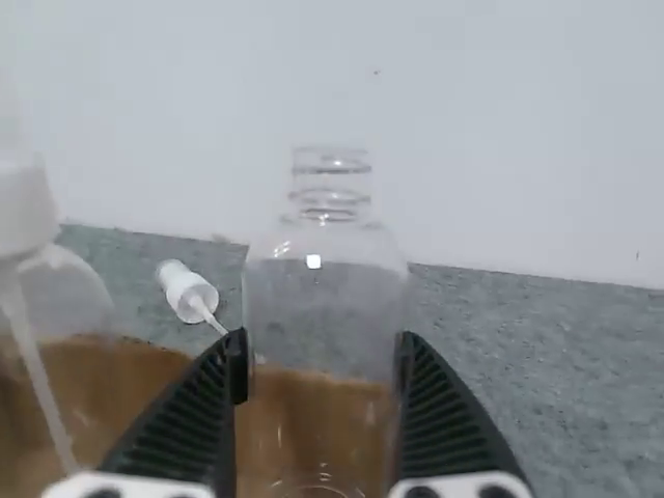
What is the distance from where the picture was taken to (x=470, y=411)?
0.313ft

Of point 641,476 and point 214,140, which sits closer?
point 641,476

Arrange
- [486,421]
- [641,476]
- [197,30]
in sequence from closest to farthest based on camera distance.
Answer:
[486,421]
[641,476]
[197,30]

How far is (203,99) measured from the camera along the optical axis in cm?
31.0

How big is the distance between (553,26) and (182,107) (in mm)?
241

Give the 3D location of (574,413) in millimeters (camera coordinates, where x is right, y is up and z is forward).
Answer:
(120, -84, 241)

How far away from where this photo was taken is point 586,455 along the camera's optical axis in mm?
217

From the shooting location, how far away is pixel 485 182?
347 mm

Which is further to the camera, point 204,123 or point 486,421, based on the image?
point 204,123

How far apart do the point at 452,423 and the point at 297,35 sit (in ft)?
0.856

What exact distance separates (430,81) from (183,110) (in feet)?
0.540

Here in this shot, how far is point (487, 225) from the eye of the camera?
36.6 centimetres

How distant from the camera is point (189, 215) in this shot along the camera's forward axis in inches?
14.36

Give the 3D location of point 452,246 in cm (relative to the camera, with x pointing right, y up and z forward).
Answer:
(8.9, 0.2, 37.4)

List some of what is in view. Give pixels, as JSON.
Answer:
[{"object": "uncapped bottle", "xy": [327, 270]}]

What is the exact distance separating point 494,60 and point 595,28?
2.45 inches

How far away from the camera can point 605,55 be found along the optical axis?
0.973 feet

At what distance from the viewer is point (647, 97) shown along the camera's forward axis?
12.21 inches
